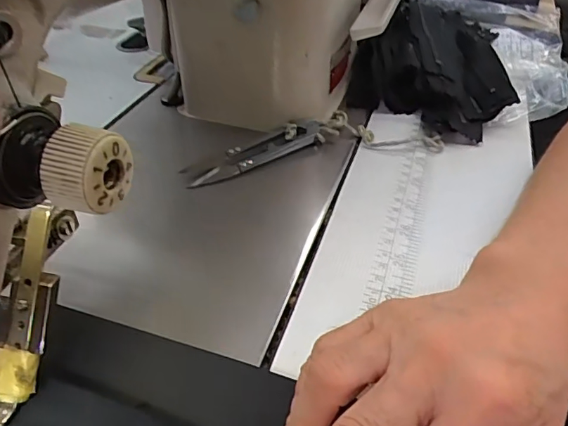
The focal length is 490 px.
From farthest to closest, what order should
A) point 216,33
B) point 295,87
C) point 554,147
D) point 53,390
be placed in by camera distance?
point 295,87 > point 216,33 > point 554,147 > point 53,390

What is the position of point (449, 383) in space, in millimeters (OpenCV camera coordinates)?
(53, 54, 157)

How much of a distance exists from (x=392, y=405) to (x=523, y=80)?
1.157 ft

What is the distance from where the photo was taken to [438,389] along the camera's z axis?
15.9 cm

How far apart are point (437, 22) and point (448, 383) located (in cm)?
43.4

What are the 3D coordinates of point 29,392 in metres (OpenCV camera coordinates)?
(-0.097, 0.068, 0.187)

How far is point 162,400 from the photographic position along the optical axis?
20.2 centimetres

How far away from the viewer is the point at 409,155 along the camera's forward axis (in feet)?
1.143

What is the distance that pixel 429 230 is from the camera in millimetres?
290

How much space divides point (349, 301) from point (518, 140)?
20.8 centimetres

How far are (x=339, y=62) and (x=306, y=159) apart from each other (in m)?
0.084

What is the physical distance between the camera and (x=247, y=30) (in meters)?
0.322

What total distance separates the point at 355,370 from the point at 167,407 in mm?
81

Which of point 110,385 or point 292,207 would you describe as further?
point 292,207

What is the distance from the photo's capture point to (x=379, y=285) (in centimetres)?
25.5

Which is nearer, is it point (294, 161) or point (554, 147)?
point (554, 147)

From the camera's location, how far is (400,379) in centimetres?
16.2

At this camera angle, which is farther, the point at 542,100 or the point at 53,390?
the point at 542,100

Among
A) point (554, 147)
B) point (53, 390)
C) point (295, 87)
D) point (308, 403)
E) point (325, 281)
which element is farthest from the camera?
point (295, 87)

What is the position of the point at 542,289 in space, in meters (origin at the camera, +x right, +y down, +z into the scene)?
(0.105, 0.031, 0.201)

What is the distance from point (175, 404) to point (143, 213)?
15.0 cm

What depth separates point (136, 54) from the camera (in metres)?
0.467

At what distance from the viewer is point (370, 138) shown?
0.357m
